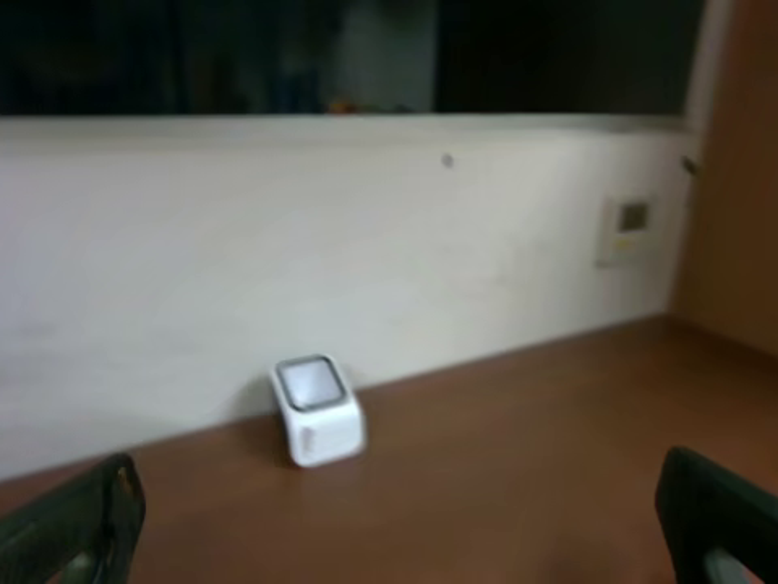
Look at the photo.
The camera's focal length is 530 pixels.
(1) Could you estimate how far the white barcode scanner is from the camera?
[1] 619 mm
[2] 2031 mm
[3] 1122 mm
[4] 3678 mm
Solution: 1
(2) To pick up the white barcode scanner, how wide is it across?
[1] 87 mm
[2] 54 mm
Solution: 1
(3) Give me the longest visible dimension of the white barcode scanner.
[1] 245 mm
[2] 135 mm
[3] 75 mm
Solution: 2
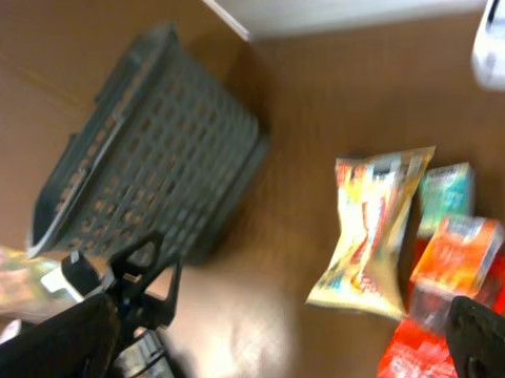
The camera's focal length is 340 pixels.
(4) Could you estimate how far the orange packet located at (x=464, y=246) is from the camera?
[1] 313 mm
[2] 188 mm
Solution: 1
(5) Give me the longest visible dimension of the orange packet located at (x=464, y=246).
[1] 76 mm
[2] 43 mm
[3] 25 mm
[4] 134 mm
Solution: 1
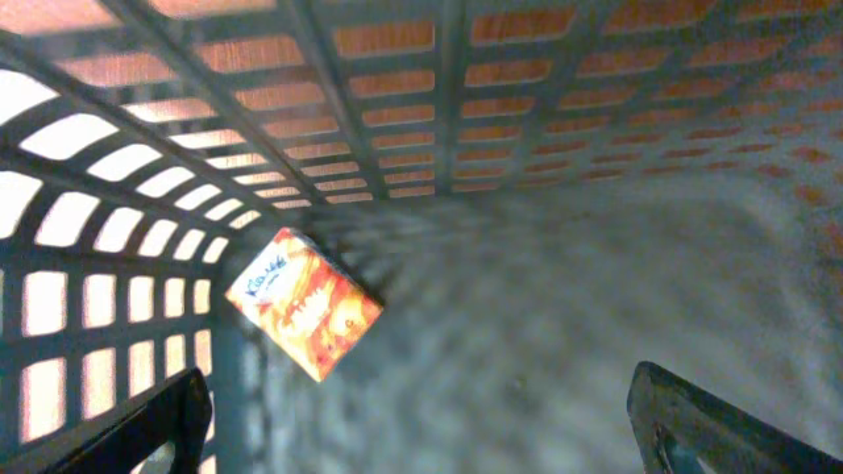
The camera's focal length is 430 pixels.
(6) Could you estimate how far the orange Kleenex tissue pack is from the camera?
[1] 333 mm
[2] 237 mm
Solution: 2
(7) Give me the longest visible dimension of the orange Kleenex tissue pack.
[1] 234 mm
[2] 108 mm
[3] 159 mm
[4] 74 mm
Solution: 4
